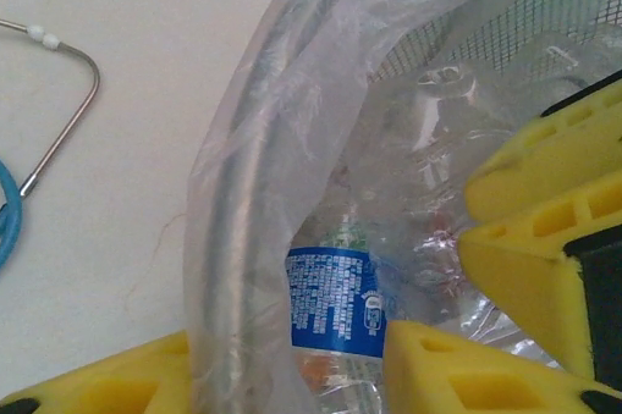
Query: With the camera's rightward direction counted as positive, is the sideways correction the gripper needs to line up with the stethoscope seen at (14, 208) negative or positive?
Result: Negative.
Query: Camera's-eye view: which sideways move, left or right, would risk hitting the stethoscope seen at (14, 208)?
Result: Left.
